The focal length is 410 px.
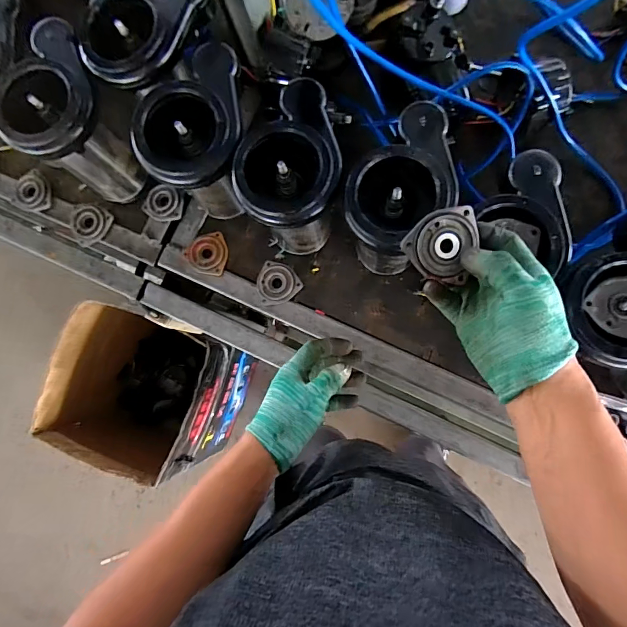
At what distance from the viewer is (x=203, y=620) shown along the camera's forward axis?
0.230 metres

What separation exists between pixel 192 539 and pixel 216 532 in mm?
22

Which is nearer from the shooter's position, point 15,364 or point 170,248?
point 170,248

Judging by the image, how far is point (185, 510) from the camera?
0.369 metres

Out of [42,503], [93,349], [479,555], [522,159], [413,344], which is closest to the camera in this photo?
[479,555]

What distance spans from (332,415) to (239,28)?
1.022 metres

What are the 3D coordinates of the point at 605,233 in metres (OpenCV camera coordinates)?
(0.336, -0.090, 0.460)

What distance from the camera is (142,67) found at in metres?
0.516

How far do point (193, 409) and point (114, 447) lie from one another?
0.420 metres

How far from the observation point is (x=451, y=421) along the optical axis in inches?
21.89

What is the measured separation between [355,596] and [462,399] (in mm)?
358

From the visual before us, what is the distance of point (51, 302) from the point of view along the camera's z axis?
5.303 ft

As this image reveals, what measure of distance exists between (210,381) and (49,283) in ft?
3.114

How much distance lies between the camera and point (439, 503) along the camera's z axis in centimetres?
34.5

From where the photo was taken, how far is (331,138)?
0.473 metres

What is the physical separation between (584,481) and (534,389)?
2.92 inches

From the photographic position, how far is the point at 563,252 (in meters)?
0.413

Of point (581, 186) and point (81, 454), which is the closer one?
point (581, 186)

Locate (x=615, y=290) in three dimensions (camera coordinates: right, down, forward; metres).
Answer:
(0.307, -0.022, 0.404)

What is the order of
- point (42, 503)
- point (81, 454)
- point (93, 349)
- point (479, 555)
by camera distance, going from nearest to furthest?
1. point (479, 555)
2. point (81, 454)
3. point (93, 349)
4. point (42, 503)

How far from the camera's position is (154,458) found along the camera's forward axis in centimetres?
127.2

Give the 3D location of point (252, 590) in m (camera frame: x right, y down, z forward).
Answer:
(-0.038, 0.177, 0.252)

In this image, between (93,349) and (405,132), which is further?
(93,349)
